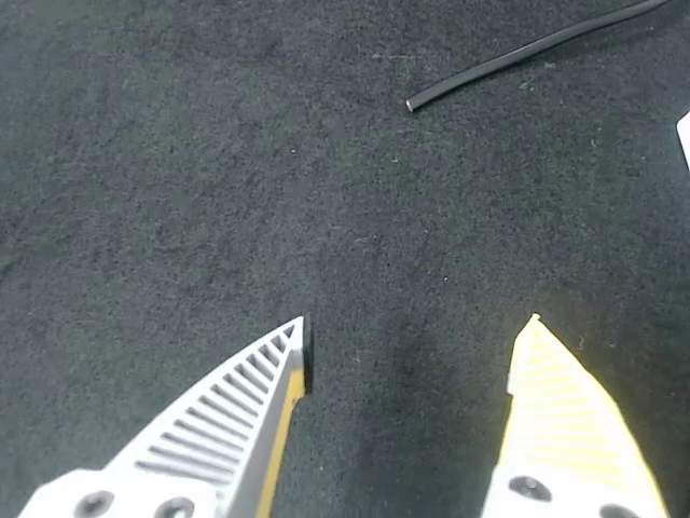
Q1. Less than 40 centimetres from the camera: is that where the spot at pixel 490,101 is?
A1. yes

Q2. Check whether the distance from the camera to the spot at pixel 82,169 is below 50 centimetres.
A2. yes

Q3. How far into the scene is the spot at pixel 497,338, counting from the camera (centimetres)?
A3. 16.0 centimetres

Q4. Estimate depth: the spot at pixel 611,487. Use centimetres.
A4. 8.0 centimetres

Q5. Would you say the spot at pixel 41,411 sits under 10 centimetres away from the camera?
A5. no

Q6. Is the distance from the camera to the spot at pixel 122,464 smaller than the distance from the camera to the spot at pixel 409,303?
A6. yes

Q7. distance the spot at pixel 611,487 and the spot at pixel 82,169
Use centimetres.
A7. 19.2 centimetres

